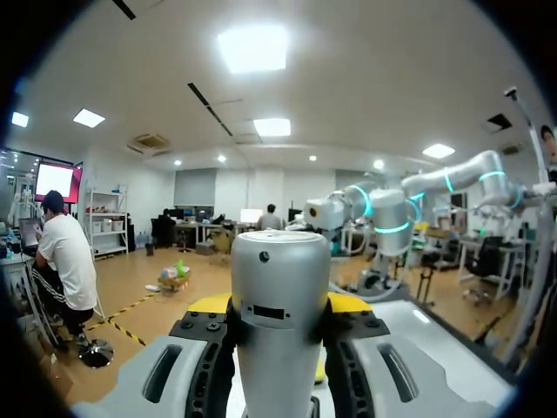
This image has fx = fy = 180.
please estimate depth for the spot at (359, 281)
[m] 2.24 m
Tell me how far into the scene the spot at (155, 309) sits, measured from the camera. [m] 1.48 m
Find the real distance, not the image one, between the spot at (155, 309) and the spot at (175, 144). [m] 3.48 m
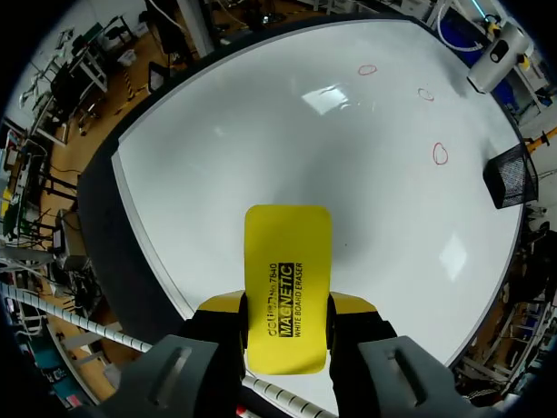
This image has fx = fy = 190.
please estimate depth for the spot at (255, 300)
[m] 0.09 m
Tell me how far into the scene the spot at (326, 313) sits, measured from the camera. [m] 0.09 m
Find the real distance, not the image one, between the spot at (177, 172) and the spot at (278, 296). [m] 0.17 m
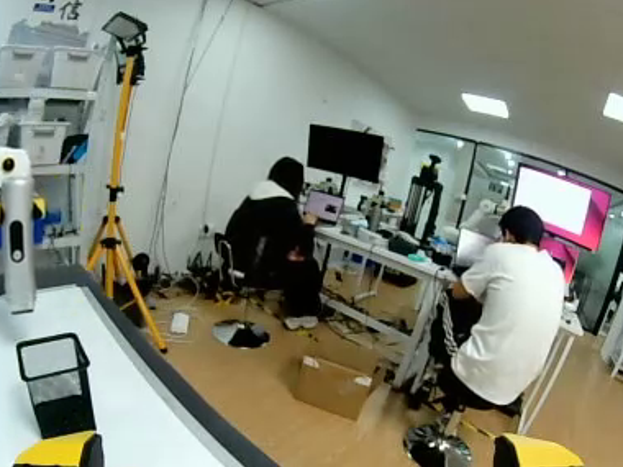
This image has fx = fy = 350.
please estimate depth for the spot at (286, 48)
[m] 3.25 m
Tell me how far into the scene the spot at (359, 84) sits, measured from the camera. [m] 4.35 m
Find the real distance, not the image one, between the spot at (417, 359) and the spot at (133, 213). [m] 2.27 m
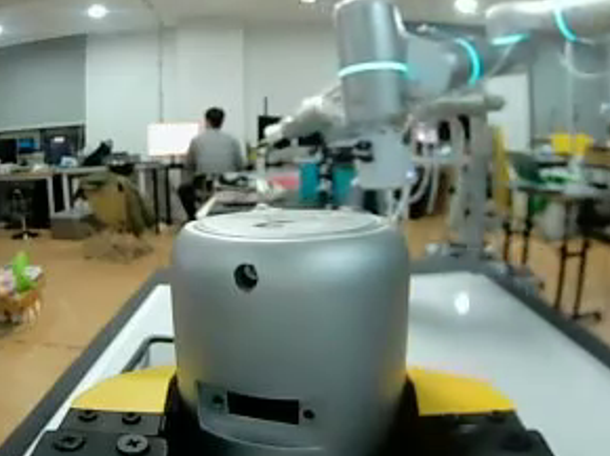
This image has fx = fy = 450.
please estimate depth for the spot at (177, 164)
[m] 4.62 m
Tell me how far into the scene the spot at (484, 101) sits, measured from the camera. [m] 2.04 m
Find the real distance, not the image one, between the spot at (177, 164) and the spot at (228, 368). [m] 4.79 m
